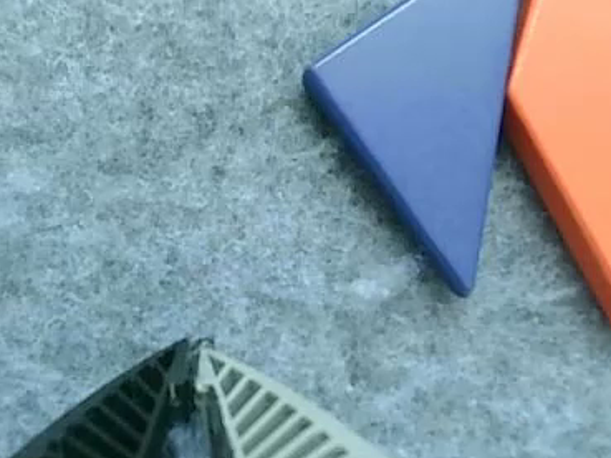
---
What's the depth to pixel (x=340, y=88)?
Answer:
12.6 cm
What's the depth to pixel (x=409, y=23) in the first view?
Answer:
12.7 cm
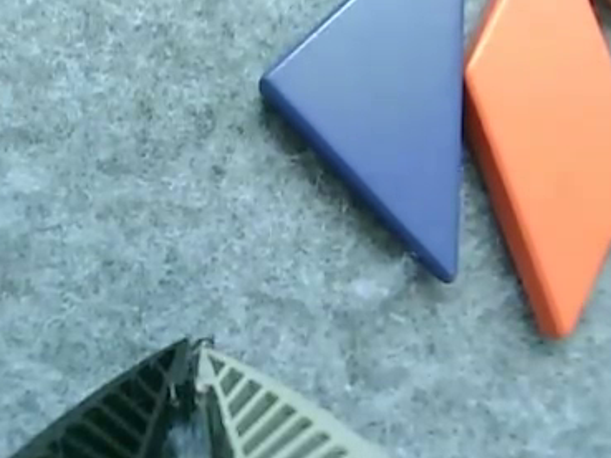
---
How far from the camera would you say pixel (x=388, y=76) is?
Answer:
12.7 cm
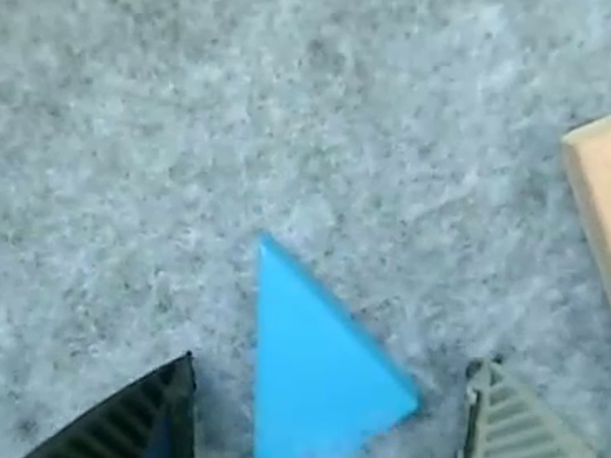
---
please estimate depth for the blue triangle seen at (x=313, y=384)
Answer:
11.1 cm
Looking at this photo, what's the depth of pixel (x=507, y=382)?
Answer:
11.2 cm
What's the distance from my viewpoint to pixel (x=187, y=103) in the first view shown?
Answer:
13.2 cm
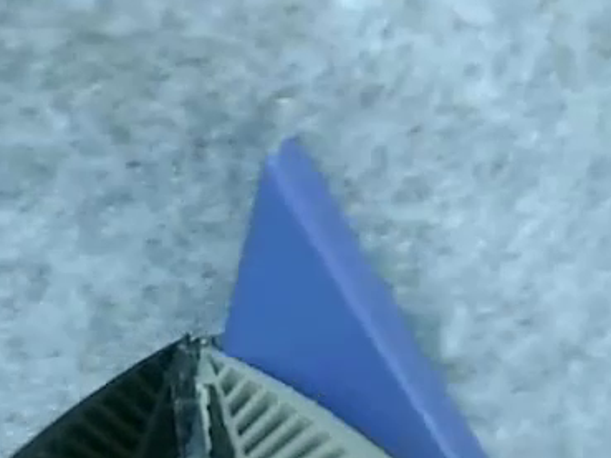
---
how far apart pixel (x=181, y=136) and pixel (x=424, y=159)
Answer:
3.5 cm
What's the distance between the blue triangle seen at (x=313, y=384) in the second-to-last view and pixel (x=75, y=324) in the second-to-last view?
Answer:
3.9 cm
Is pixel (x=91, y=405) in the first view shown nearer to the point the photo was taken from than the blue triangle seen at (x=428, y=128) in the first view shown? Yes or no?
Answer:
Yes
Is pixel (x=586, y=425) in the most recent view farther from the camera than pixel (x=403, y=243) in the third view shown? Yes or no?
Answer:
Yes
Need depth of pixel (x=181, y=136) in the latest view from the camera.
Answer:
10.6 cm
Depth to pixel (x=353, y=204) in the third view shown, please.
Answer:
11.2 cm
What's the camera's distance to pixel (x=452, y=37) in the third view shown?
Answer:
10.6 cm
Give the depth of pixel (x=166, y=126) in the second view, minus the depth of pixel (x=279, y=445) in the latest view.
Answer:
2.9 cm
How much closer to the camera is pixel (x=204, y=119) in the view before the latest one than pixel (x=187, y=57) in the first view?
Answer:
2.4 cm
